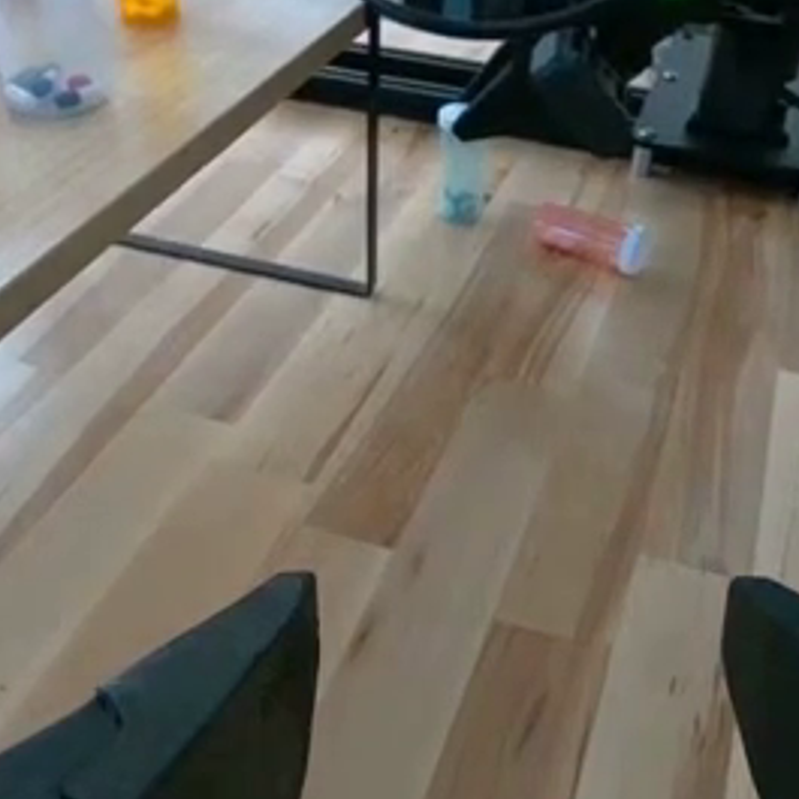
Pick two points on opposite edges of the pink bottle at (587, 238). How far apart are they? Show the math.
Physical size ≈ 6.9 cm
Endpoints: (531, 223), (648, 254)
Size in pixels = √((648 − 531)² + (254 − 223)²) = 121 px
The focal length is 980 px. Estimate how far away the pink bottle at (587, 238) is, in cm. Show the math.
Depth = focal length × physical size / size in pixels = 980 × 6.9 / 121 = 55.9 cm
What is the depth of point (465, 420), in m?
0.429
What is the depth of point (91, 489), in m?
0.387
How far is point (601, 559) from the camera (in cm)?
37.2
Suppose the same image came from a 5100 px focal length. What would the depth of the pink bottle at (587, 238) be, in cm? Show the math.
Depth = focal length × physical size / size in pixels = 5100 × 6.9 / 121 = 290.8 cm
